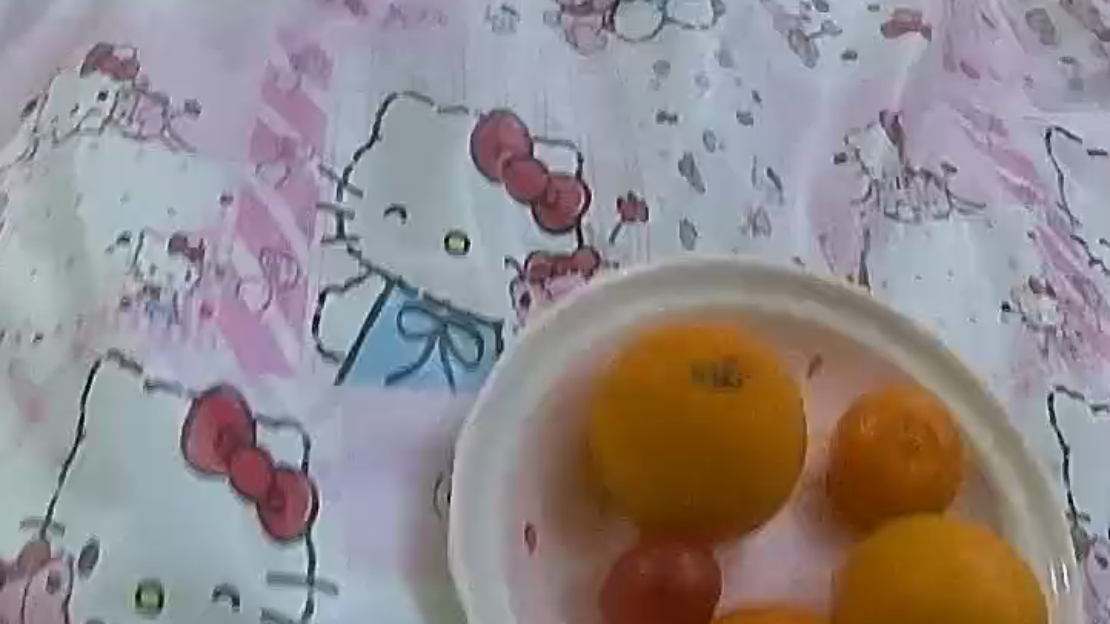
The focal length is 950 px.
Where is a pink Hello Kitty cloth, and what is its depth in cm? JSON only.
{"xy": [362, 3], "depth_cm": 37.2}
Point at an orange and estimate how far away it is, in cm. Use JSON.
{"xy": [695, 420], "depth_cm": 23.6}
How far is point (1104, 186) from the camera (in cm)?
35.1
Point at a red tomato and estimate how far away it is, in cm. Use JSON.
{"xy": [661, 587], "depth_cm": 23.6}
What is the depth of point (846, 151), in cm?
35.1
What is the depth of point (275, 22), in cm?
35.6
